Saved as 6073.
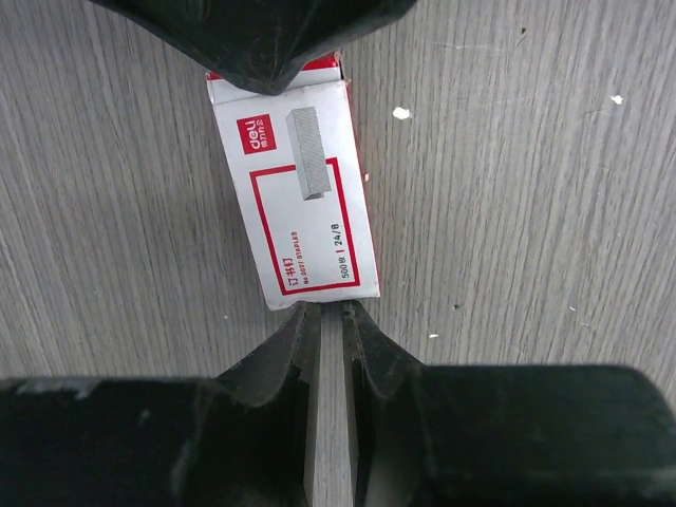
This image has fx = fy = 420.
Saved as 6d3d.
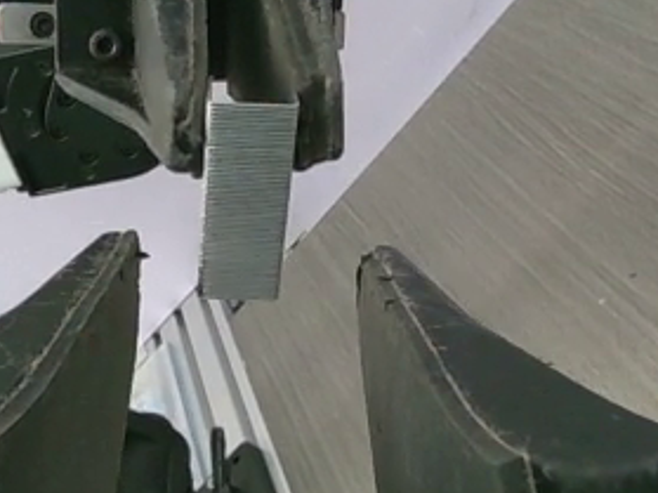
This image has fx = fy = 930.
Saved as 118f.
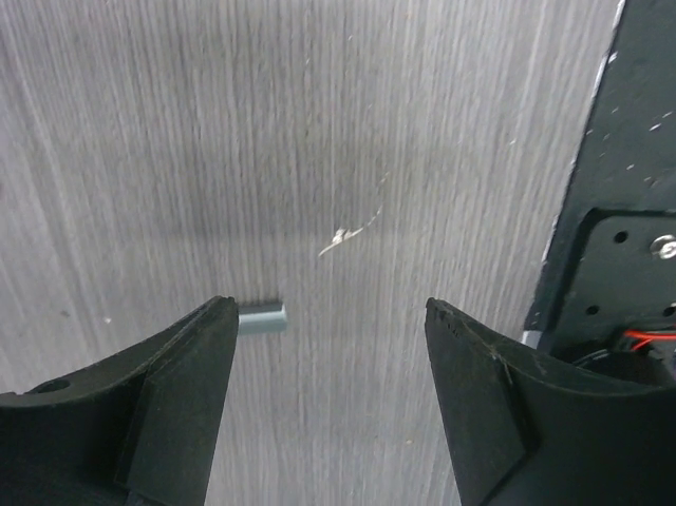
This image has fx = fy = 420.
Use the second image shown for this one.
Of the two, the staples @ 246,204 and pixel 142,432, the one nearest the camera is the staples @ 246,204.
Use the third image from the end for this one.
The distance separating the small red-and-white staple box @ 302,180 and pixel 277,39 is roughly 4.6 centimetres.
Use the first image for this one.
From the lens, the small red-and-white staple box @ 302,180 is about 12.3 centimetres away.
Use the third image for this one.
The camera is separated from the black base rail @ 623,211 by 19.2 centimetres.
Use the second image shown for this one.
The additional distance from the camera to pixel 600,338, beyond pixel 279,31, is 34.4 centimetres.
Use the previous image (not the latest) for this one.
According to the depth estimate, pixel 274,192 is 13.3 centimetres from the camera.
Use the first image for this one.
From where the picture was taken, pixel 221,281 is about 15.1 centimetres away.
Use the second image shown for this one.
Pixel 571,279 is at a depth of 51.3 centimetres.
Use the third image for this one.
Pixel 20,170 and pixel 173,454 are 15.0 centimetres apart.
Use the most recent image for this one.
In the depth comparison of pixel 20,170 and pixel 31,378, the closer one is pixel 20,170.
